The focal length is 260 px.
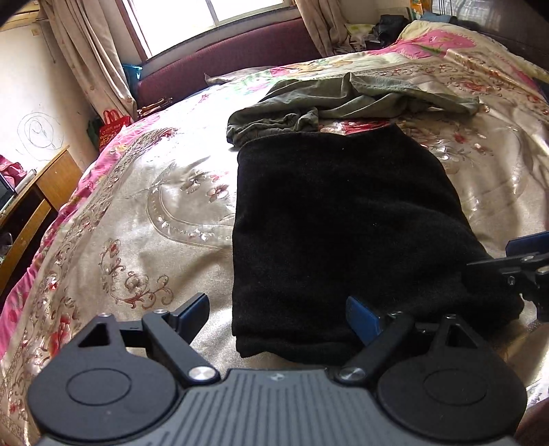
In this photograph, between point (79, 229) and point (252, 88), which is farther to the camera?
point (252, 88)

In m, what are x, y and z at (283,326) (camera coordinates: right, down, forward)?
(0.004, 0.053, 0.150)

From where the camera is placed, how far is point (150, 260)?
297 millimetres

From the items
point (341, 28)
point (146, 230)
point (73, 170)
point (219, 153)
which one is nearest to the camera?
point (146, 230)

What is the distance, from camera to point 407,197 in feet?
0.648

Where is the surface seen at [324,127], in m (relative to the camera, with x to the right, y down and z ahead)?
(0.089, -0.208, 0.435)

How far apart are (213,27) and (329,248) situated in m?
2.370

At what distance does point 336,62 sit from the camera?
84.2 cm

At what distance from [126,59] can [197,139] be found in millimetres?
2026

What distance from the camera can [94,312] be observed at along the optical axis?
267 mm

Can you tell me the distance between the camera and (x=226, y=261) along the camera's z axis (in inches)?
10.31

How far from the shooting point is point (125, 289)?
0.276 meters

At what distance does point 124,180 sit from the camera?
483 mm

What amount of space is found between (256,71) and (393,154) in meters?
1.775

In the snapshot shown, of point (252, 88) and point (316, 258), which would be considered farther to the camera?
point (252, 88)

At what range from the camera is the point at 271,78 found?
2.910 ft

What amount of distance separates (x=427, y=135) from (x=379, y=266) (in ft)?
1.021

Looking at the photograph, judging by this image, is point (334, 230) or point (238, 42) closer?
point (334, 230)

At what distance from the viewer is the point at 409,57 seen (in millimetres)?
677

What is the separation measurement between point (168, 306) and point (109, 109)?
7.289 ft

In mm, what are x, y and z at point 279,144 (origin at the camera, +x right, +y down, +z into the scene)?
(3, -89, 228)

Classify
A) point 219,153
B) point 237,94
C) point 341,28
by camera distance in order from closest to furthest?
point 219,153 < point 237,94 < point 341,28

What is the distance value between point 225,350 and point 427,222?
0.610 feet
